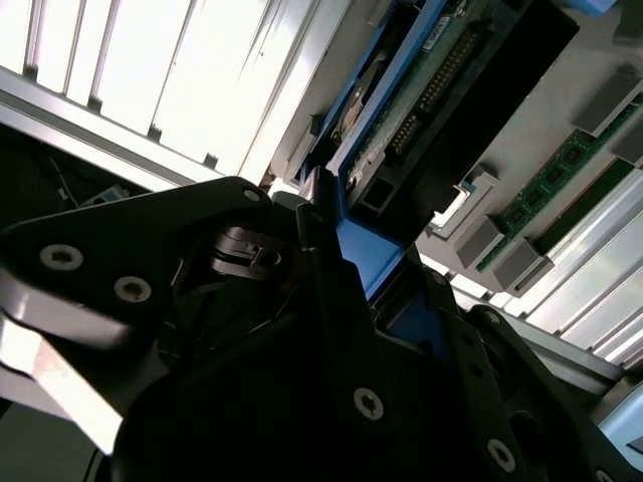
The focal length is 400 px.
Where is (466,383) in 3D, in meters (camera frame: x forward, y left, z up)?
(0.080, -0.030, -0.029)

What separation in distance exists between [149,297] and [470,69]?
95mm

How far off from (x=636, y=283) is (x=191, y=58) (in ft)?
1.207

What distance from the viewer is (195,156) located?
26.9cm

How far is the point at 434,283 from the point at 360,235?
27mm

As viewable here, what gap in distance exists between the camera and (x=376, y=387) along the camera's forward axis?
68mm

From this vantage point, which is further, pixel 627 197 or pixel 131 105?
pixel 627 197

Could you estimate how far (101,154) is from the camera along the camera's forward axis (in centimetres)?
26.8

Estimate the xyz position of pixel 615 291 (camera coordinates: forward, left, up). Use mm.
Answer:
(318, -239, -43)

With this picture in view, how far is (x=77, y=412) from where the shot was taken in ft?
0.206

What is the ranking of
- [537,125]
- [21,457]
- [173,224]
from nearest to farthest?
[173,224] < [537,125] < [21,457]

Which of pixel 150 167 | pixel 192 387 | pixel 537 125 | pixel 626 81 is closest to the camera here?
pixel 192 387

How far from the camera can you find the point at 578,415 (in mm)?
93

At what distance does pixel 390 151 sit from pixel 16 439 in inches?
69.12

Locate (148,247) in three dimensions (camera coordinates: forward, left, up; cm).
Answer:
(7.7, 3.3, -0.2)

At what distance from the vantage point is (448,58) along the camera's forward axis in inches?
4.30

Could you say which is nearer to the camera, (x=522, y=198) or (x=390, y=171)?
(x=390, y=171)

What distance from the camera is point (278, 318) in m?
0.084

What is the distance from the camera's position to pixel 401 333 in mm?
115

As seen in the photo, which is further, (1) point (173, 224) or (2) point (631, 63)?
(2) point (631, 63)

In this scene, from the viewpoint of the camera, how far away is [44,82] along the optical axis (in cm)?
24.6

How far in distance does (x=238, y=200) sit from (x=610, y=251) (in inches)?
12.23
